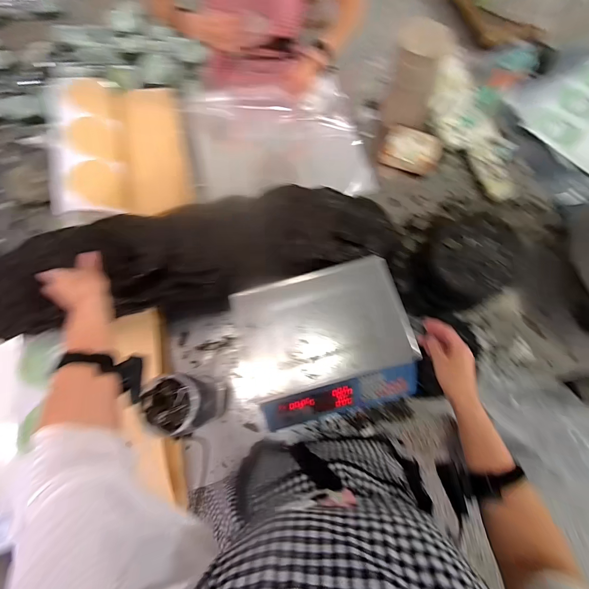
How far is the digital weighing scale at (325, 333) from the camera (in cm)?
66.2
